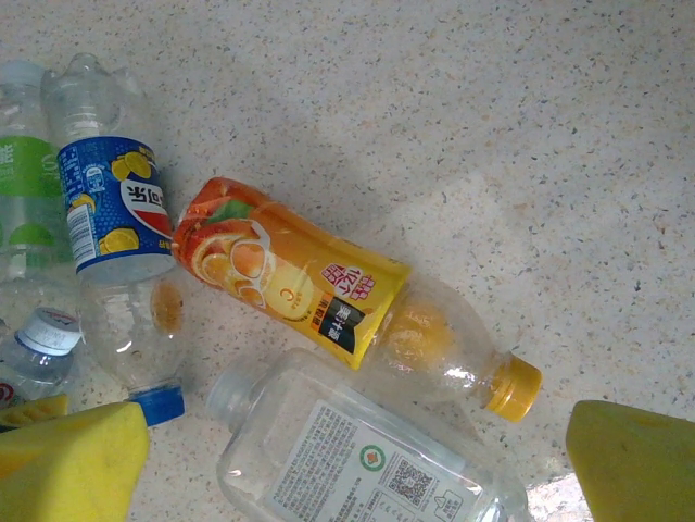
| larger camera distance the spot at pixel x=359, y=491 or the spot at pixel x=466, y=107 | spot at pixel x=466, y=107 |
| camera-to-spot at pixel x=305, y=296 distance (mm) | 212 |
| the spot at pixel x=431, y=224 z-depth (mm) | 263 |
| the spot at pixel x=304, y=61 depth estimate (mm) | 296 |
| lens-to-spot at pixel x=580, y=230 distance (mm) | 246 |
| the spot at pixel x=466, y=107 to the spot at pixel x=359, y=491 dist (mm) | 229 |
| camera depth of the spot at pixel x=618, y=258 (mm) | 240 |
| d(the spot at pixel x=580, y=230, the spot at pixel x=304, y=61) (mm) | 212 |
